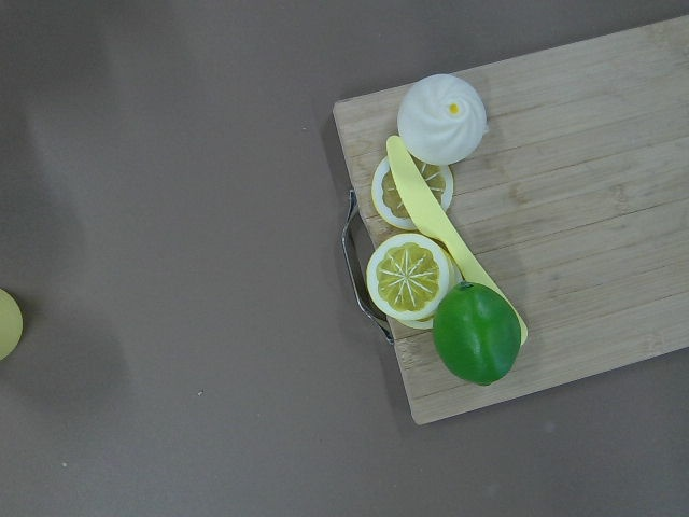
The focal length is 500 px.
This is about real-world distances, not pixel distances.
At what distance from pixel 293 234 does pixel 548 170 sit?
7.55 inches

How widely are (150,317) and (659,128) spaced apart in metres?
0.399

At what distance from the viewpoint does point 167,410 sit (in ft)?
1.201

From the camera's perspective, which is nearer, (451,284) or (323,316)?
(451,284)

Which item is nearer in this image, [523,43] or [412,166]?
[412,166]

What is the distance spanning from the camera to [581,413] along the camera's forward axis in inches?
15.15

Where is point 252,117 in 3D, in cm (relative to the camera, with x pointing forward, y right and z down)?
(36.5, -6.7, -10.4)

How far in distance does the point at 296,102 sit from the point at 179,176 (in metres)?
0.100

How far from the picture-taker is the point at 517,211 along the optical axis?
0.364 metres

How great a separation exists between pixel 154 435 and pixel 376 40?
0.332 metres

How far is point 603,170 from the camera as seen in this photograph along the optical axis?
0.368m

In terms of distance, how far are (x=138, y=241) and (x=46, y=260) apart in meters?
0.066

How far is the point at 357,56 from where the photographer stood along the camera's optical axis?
1.207 ft

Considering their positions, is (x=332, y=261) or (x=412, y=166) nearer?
(x=412, y=166)

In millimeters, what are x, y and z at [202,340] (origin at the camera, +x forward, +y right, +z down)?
(366, -104, 58)

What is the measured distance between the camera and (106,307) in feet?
1.186

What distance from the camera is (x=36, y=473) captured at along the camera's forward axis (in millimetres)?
361

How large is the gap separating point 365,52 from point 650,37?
8.31 inches

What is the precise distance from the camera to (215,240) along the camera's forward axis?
1.198 ft

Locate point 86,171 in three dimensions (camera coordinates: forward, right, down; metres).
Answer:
(0.358, -0.185, -0.064)

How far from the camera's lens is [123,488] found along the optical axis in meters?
0.365
